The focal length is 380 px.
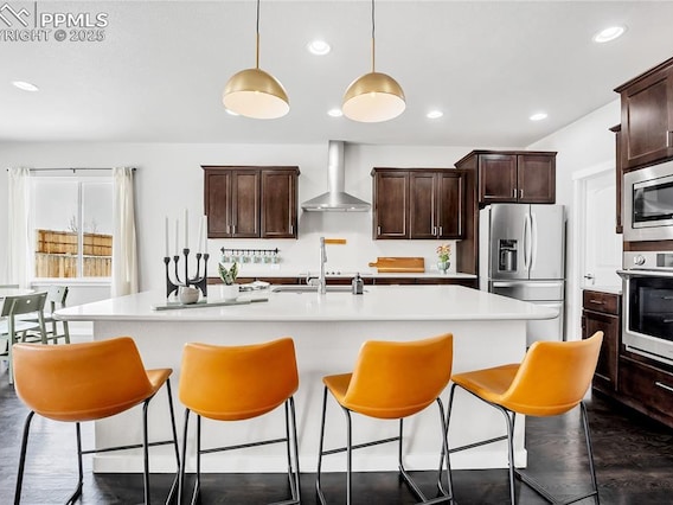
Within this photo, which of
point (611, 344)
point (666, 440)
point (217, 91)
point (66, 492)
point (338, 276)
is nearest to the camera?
point (66, 492)

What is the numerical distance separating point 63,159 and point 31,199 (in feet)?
2.34

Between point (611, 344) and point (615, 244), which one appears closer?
point (611, 344)

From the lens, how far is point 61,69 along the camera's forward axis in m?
3.11

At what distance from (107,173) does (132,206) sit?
62cm

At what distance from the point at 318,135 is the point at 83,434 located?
385 cm

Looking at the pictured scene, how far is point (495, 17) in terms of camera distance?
2.40 meters

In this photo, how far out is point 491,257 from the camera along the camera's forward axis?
14.2 ft

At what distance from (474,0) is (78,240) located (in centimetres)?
557

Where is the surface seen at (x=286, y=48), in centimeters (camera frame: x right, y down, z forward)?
(-36, -148, 277)

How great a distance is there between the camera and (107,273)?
538cm

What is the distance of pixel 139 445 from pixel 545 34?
3518mm

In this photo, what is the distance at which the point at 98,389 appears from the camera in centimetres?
143

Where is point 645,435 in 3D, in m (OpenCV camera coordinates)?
(1.94, 1.15, 2.38)

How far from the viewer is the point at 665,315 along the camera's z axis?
239 cm

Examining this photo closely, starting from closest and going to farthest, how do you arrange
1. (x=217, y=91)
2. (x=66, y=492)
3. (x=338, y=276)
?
(x=66, y=492)
(x=217, y=91)
(x=338, y=276)

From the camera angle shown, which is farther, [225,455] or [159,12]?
[159,12]

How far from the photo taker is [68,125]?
4466mm

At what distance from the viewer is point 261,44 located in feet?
8.92

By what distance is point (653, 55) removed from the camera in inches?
112

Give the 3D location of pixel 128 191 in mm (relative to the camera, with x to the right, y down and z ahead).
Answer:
(-2777, -815, 5120)

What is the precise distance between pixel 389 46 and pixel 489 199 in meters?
2.49

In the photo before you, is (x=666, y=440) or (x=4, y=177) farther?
(x=4, y=177)
